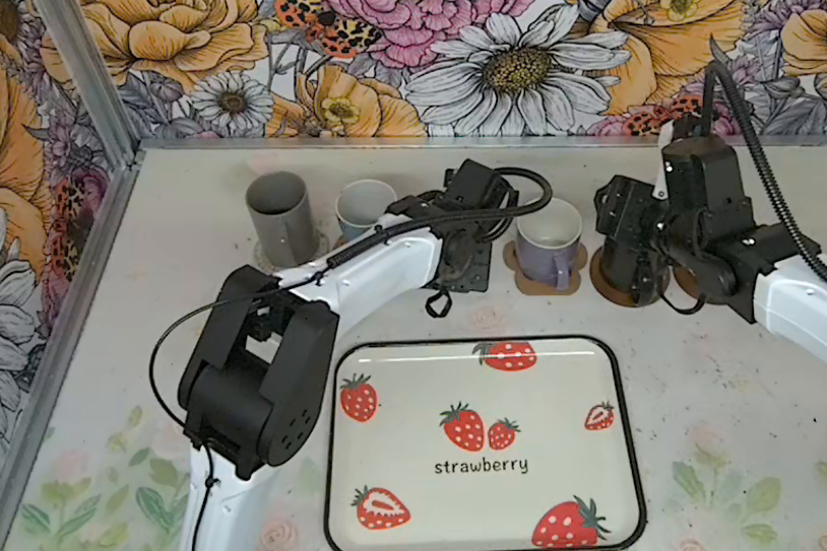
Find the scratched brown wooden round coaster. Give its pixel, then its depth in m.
(597, 264), 1.075 m
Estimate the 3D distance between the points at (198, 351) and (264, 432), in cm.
8.1
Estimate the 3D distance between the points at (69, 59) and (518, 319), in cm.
74.2
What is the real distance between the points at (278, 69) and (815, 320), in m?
0.871
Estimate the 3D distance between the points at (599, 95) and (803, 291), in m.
0.683
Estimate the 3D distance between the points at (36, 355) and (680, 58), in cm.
100.7
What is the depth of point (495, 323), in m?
1.031
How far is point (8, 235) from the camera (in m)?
0.966
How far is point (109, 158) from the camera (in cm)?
125.6
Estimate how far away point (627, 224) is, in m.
0.808
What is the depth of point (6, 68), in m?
0.971
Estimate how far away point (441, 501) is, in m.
0.878
